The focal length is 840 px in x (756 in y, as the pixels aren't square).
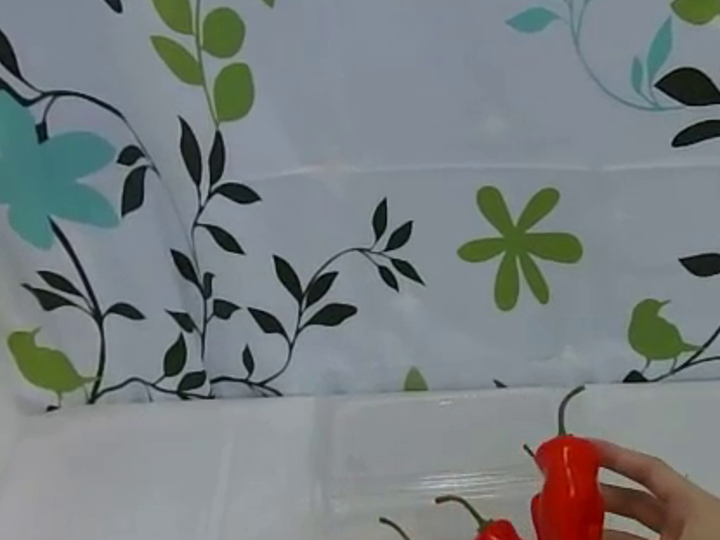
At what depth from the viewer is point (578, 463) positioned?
0.446m

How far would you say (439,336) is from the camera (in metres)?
0.747

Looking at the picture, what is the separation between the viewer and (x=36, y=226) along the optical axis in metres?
0.684

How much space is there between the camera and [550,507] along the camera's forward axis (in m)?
0.430

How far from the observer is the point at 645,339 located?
0.716 metres

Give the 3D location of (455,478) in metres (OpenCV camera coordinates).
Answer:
(0.082, 0.197, 0.698)

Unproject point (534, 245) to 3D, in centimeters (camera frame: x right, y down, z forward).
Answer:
(14.4, -2.2, 67.4)

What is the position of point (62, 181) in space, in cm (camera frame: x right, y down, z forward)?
(-21.6, -7.0, 67.1)

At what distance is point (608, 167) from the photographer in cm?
62.2

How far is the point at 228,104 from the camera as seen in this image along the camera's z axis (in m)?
0.616

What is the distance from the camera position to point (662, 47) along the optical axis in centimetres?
55.9

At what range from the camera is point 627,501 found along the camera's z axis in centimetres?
45.7
